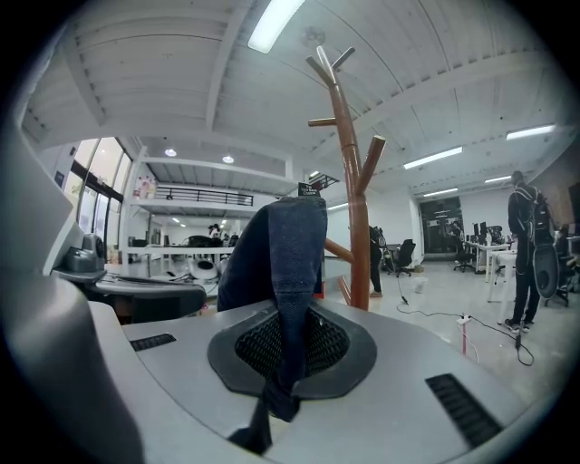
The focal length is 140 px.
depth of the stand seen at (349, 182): 0.22m.
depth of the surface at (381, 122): 1.60m.
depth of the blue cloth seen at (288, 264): 0.09m.
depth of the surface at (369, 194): 4.06m.
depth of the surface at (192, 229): 4.65m.
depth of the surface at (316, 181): 5.09m.
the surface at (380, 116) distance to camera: 1.35m.
